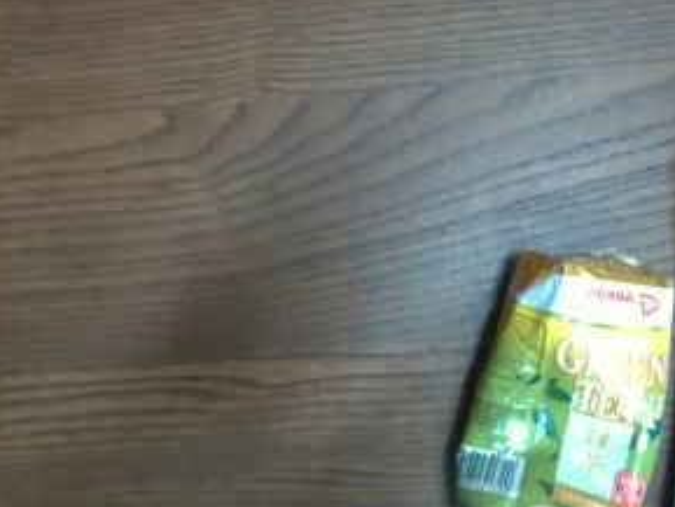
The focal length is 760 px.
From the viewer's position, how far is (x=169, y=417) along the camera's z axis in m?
0.36

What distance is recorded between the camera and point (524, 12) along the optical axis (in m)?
0.36

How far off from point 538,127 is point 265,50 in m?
0.14

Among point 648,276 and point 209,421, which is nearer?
point 648,276

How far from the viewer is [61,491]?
14.20 inches

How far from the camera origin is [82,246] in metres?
0.37

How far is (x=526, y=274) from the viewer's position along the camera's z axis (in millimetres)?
315

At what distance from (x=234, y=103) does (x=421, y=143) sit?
9.1cm

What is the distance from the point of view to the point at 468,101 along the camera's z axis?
358 millimetres

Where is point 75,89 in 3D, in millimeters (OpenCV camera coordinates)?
(-128, -80, 373)

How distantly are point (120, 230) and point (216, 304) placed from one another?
59mm

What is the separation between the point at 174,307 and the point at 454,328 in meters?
0.13

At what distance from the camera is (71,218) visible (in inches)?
14.51

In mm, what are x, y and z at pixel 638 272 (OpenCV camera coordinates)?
(122, 8, 305)

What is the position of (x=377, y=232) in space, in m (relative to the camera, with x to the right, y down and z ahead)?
(0.019, -0.010, 0.357)

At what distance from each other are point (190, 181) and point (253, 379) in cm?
9.9

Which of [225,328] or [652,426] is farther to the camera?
[225,328]

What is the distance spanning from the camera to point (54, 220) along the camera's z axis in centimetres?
36.9

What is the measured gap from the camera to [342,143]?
36.1 cm

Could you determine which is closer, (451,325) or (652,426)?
(652,426)

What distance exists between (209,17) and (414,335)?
0.18 meters
